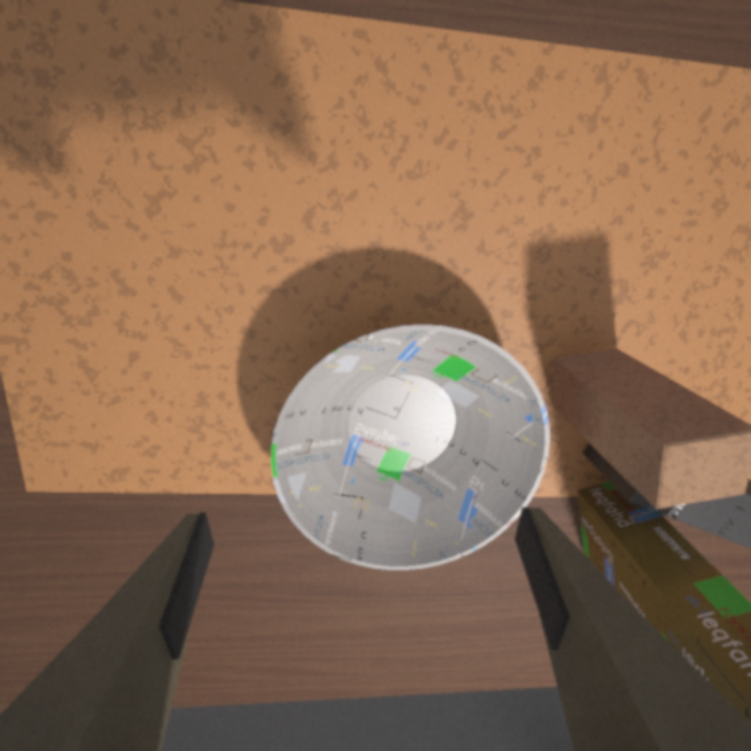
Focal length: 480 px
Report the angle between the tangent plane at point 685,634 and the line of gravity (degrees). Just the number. 0
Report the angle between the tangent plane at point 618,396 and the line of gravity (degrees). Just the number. 0
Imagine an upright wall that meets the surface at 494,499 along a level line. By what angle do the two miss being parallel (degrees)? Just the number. 42
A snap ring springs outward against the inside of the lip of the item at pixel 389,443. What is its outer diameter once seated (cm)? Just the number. 11.9
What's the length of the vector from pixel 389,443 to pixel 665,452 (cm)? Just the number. 12.3
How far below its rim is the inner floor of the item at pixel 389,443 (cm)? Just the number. 3.3
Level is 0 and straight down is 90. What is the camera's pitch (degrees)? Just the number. 67
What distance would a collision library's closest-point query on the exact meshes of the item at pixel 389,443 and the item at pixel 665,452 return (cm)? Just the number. 1.8
